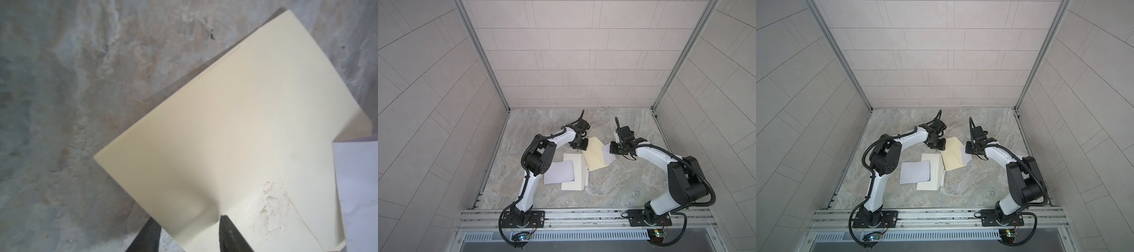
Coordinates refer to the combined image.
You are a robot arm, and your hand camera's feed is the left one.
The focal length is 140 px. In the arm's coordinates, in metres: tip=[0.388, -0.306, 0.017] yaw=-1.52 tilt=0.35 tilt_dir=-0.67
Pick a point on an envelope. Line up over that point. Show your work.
Envelope: pixel (236, 135)
Where the gripper would land: (187, 217)
Offset right in the image ≈ 0.032 m
Offset up in the image ≈ 0.050 m
Image right, in the arm's axes = (cos(yaw), sin(yaw)) = (cos(-1.52), sin(-1.52)) = (0.051, -0.999)
Image up, in the arm's axes = (-sin(yaw), cos(yaw)) = (0.999, 0.051)
Move = offset right × image right + offset up × image up = 0.032 × (0.051, -0.999) + 0.050 × (0.999, 0.051) = (0.052, -0.029) m
Target = tip + move = (0.388, -0.306) + (0.052, -0.029) = (0.440, -0.335) m
Distance to move = √(0.052² + (-0.029)²) = 0.060 m
Lined up before moving (within 0.02 m)? 0.060 ≥ 0.02, so no
